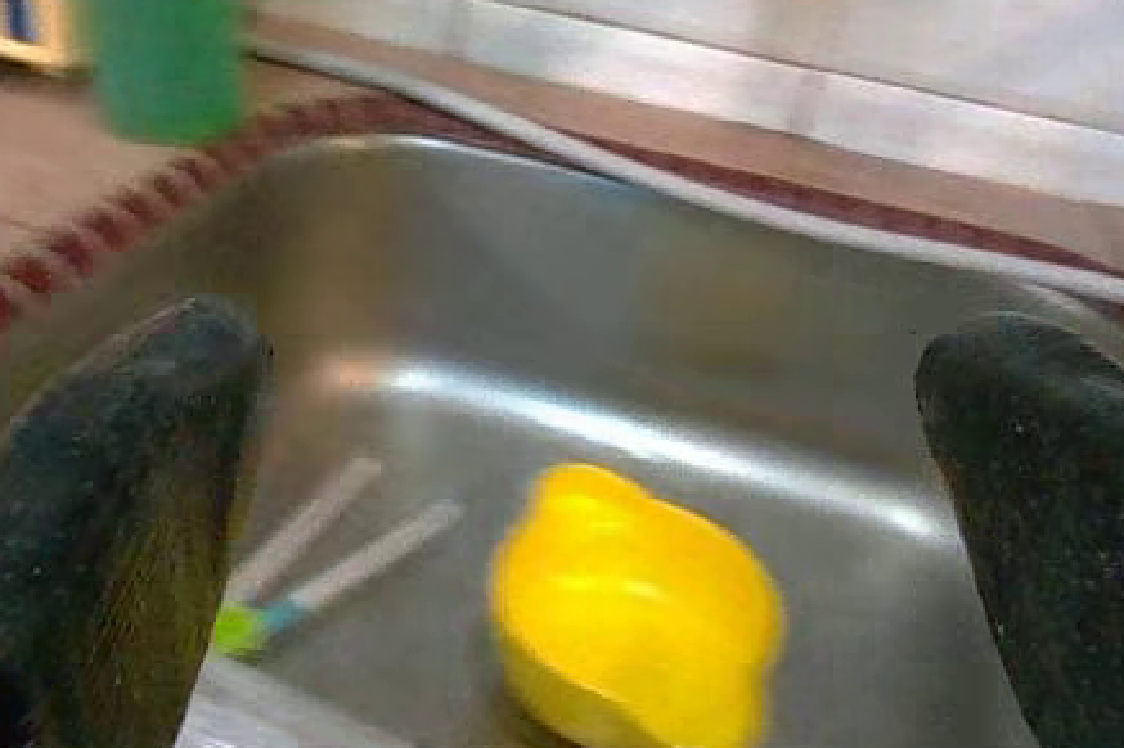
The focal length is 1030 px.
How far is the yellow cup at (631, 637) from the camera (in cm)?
41.7
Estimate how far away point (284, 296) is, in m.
0.489
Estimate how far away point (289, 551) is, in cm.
44.8
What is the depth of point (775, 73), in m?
0.524
